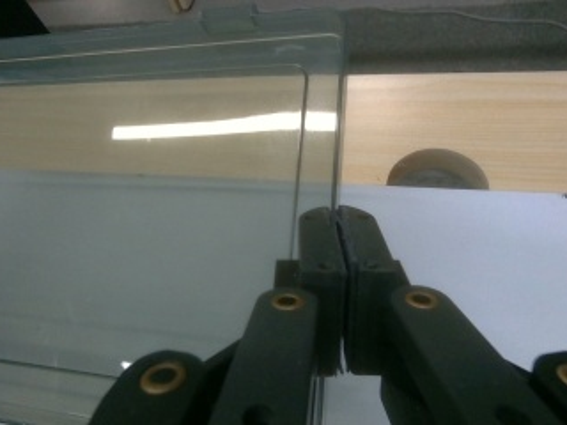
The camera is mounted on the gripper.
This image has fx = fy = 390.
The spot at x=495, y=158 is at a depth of 190mm.
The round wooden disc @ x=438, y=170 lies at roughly 194mm from the camera.
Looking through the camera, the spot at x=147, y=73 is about 277mm away.
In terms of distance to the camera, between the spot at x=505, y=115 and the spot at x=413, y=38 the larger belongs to the spot at x=413, y=38.
